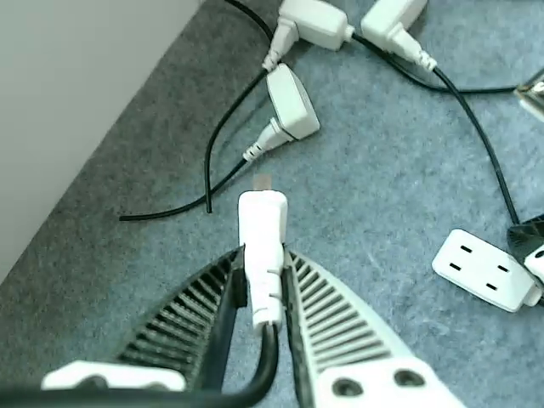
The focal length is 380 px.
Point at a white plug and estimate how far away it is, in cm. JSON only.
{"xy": [261, 223], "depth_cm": 12.6}
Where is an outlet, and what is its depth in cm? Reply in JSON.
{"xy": [488, 270], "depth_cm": 21.9}
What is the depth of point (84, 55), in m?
0.299
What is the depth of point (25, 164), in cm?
31.9
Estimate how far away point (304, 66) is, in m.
0.300
